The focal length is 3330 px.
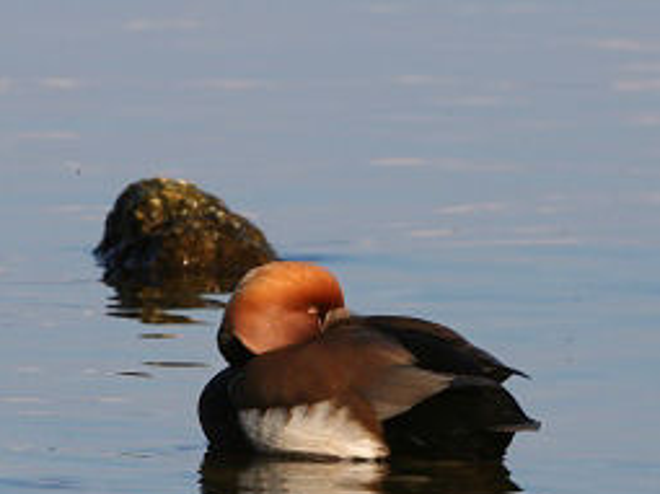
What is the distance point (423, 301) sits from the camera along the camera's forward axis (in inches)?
735

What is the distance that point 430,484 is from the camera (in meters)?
15.0

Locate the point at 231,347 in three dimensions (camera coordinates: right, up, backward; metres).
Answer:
(-0.47, -0.49, -16.03)

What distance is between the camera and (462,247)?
2019 cm

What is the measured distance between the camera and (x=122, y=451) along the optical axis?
15.1 metres

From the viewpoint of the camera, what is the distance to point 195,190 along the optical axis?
2039 centimetres

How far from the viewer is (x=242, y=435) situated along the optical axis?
1540cm

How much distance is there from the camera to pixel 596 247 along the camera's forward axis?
20.1 meters

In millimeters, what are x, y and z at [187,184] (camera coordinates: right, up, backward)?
(-868, 379, -20391)

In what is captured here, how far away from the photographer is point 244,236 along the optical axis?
20.3 meters

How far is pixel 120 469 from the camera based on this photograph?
48.0ft
